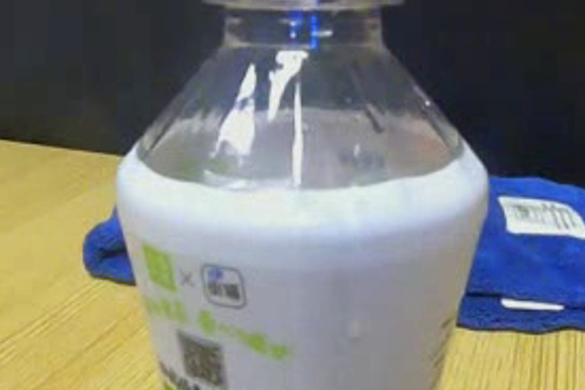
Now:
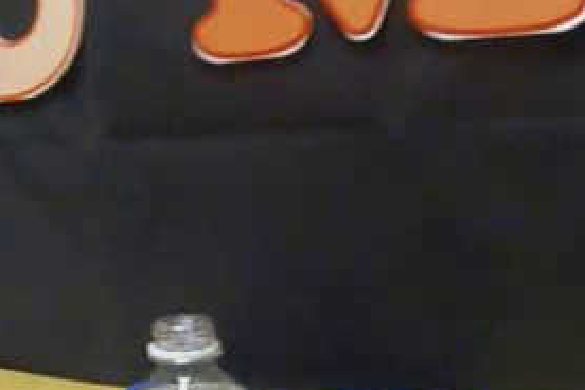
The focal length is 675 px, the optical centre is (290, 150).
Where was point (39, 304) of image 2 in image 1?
[49, 58]
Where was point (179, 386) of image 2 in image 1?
[241, 80]
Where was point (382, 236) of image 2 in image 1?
out of view
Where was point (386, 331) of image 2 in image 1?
[527, 95]
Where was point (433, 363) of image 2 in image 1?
out of view
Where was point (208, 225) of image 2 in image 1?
out of view
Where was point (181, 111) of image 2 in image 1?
out of view
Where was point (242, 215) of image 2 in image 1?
out of view
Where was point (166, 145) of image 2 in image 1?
out of view
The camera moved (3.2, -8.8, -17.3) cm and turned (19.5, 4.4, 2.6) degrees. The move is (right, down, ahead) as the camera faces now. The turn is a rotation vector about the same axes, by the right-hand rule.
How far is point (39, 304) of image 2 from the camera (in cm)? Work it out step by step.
Same point in image 1: (49, 58)
Lens distortion: too large to triangulate
Depth ≈ 71.3 cm
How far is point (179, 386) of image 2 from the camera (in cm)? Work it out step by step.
Same point in image 1: (241, 80)
Lens distortion: too large to triangulate
Depth ≈ 25.2 cm
